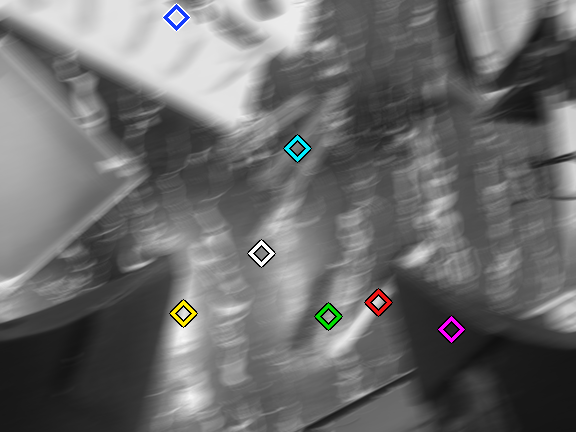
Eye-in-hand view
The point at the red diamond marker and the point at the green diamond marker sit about 8 cm from each other.
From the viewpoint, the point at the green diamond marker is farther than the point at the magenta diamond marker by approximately 25 cm.
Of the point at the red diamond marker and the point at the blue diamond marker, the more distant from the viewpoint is the point at the red diamond marker.
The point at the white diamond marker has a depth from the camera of 33 cm.
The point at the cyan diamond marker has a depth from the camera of 35 cm.
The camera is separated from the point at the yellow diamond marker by 29 cm.
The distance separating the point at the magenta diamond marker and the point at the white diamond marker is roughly 25 cm.
